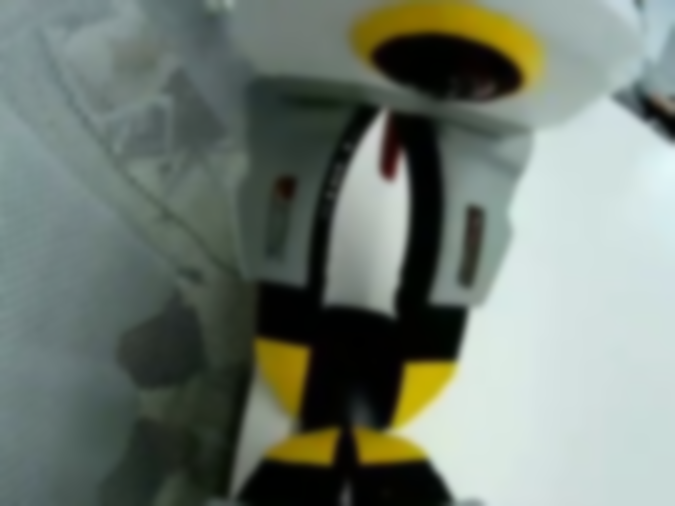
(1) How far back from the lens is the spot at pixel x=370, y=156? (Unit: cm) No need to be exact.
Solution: 24
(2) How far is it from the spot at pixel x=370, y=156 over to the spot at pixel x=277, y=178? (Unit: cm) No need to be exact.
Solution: 16
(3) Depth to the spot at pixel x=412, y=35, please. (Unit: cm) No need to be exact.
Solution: 3
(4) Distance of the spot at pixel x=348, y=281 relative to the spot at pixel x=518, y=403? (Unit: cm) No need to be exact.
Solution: 13
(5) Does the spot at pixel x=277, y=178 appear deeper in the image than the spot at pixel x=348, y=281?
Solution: no
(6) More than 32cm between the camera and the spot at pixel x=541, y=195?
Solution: no
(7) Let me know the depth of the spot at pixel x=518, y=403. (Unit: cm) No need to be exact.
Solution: 14
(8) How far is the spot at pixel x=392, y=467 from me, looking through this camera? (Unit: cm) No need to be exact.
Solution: 7
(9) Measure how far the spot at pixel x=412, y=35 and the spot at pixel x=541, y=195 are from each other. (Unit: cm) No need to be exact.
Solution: 26
